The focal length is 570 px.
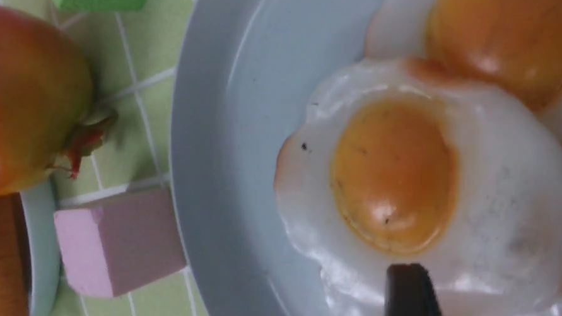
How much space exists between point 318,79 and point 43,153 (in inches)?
4.97

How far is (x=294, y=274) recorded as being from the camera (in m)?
0.204

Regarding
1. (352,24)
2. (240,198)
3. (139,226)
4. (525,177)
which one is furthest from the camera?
(139,226)

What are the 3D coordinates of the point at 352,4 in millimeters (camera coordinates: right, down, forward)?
(21, -45, 168)

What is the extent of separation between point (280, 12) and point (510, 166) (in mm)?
92

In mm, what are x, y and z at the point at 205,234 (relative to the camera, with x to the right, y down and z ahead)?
(-28, 28, 214)

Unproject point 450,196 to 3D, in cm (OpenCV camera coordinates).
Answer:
(4.2, 1.0, 14.1)

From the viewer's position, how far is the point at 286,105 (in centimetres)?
19.3

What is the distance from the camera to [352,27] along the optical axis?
0.169 meters

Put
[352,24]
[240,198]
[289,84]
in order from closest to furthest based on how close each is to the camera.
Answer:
[352,24] < [289,84] < [240,198]

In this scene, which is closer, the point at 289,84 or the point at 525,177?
the point at 525,177

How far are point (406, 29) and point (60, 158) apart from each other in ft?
0.543

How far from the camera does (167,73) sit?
0.774ft

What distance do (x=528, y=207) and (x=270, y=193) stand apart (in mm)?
99

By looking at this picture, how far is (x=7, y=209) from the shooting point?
306 mm

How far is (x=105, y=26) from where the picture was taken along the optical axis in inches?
10.17

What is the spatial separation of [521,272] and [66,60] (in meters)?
0.194

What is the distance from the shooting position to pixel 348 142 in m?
0.157

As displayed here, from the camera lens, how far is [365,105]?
15.5 cm

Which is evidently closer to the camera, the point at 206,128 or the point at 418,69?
the point at 418,69

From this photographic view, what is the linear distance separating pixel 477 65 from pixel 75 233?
0.568 feet

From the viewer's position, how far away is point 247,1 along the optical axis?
19.0 centimetres

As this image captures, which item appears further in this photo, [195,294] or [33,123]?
[195,294]
